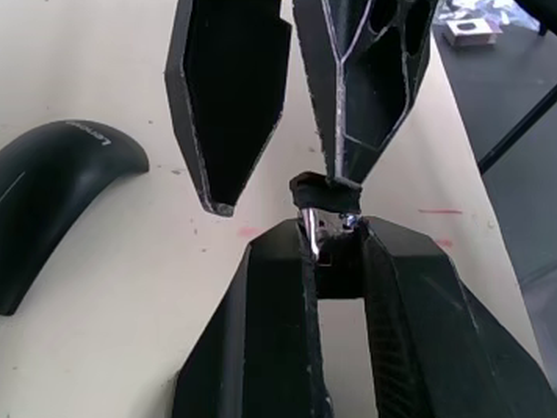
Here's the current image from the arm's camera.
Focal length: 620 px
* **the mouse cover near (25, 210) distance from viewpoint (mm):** 255
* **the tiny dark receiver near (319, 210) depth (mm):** 95
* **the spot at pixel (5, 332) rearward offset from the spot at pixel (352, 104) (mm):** 150
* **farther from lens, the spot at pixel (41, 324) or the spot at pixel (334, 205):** spot at pixel (41, 324)
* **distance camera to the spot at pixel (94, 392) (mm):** 232
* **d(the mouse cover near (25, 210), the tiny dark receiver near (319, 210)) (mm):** 195
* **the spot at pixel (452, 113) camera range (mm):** 351
